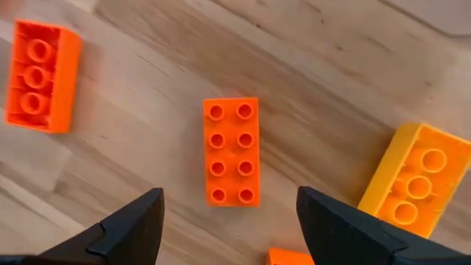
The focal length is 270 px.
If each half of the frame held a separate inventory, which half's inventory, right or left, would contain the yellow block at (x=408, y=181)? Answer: Right
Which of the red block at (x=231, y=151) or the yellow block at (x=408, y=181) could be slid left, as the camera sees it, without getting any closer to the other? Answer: The red block
